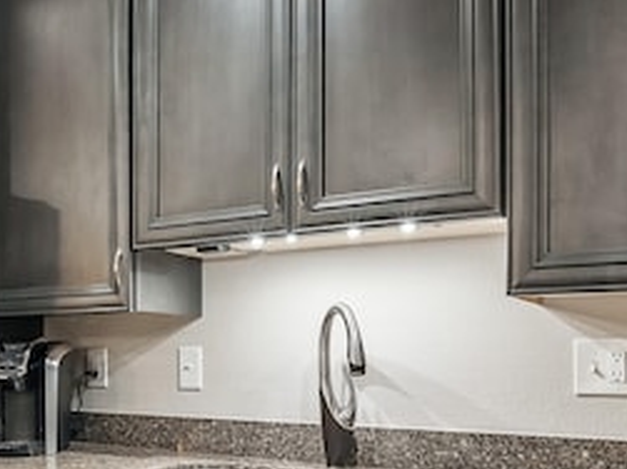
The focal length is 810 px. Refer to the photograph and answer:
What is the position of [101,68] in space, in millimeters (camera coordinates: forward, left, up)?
(2264, 594, 454)

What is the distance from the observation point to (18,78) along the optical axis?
2.42 m

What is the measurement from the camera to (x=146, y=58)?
2186 mm

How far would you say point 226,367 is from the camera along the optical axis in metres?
2.34

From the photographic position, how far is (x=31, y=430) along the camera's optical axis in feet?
7.43

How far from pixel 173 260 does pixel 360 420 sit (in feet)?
2.29

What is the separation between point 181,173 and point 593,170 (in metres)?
0.99

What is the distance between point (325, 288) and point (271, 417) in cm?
40

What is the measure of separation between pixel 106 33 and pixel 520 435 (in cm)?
151

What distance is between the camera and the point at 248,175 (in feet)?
6.54

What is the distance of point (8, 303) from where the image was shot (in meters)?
2.33

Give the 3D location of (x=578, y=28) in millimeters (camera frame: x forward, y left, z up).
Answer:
(1651, -489, 379)

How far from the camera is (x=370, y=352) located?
213 centimetres

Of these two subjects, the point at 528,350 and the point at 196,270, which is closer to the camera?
the point at 528,350

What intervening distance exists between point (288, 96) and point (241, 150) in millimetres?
176

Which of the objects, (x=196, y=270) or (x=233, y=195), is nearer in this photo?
(x=233, y=195)

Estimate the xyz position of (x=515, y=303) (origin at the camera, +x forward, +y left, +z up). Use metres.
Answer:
(1.98, -0.47, -0.17)

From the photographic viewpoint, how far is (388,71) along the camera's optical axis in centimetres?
185

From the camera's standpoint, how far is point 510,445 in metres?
1.92

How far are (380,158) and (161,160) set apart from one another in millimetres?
622
